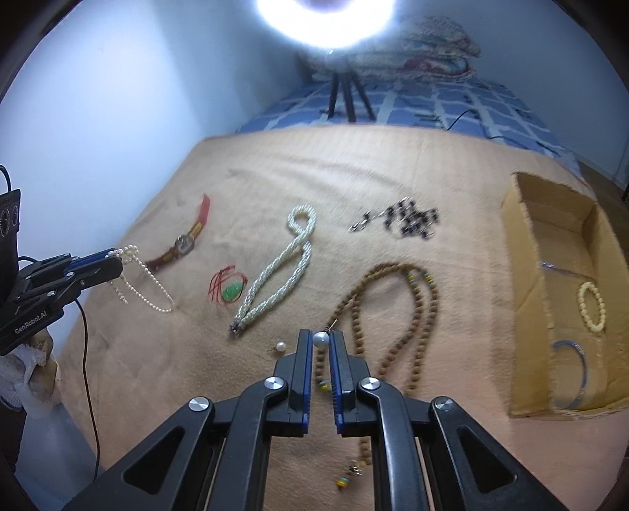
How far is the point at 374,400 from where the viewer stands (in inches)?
2.87

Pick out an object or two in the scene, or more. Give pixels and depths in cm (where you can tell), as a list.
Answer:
- pearl strand (142, 271)
- pearl earring (320, 339): 11.6 cm

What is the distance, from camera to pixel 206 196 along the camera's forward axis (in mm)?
383

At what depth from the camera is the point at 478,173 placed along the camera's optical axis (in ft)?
0.94

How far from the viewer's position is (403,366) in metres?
0.18

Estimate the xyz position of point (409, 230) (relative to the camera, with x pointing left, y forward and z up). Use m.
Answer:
(-0.104, 0.255, 0.049)

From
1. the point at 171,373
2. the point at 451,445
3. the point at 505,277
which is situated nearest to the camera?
the point at 451,445

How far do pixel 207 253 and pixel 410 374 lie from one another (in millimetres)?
283

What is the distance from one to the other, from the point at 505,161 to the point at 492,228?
0.634 feet

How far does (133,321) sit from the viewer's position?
0.27 metres

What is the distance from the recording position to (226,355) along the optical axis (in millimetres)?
219

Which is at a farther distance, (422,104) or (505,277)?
(422,104)

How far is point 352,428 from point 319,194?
11.84 inches

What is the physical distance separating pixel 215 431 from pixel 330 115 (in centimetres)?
63.7

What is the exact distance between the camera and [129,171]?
0.40 m

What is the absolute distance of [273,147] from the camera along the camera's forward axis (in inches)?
17.43

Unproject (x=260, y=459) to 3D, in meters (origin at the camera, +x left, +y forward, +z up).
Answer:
(0.015, 0.050, -0.050)

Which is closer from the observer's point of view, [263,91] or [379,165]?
[379,165]
